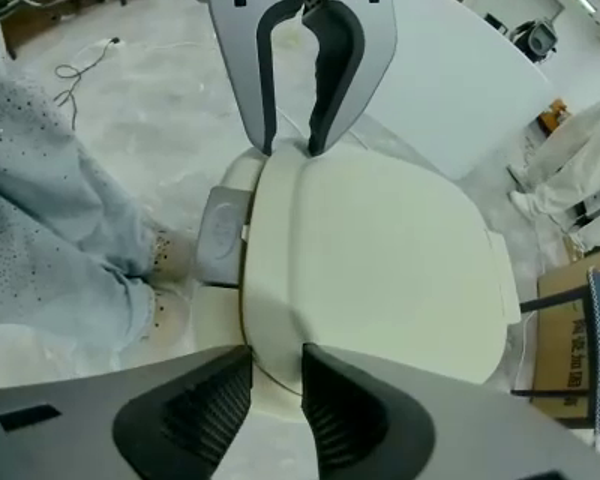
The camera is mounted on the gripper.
Which lies at the greater depth: point [155, 269] or the lid at [384, 258]?
Answer: point [155, 269]
Which is at less depth: point [92, 366] or point [275, 396]?
Answer: point [275, 396]
How far does the camera sit from point [390, 272]?
Answer: 6.1 inches
Quick one: depth of point [117, 342]?
Answer: 14.7 inches
